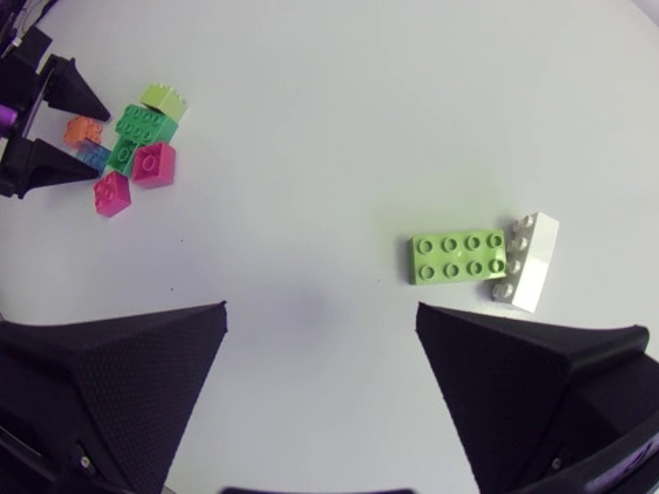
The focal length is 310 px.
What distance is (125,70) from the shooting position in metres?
0.266

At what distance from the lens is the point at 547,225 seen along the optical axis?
0.545ft

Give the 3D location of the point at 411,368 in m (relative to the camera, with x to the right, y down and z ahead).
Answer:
(0.055, 0.083, 0.196)

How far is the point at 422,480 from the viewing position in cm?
18.3

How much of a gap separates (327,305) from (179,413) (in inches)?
5.50

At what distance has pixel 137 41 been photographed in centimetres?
27.1

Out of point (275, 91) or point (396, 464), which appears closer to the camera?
point (396, 464)

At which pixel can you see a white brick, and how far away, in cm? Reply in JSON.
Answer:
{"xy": [530, 261], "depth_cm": 16.5}

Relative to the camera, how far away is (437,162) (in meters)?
0.209

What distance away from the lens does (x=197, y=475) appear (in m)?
0.204

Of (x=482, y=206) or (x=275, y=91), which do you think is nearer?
(x=482, y=206)

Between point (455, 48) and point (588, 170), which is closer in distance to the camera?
point (588, 170)

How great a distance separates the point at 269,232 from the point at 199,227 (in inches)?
2.30

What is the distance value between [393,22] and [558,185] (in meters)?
0.202

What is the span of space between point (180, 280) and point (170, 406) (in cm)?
17.0

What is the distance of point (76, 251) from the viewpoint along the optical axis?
244 mm

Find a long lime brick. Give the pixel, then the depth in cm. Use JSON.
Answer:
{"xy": [460, 257], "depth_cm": 18.2}

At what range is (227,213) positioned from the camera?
0.738 feet

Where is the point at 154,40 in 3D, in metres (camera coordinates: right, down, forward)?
(-0.207, -0.241, 0.266)
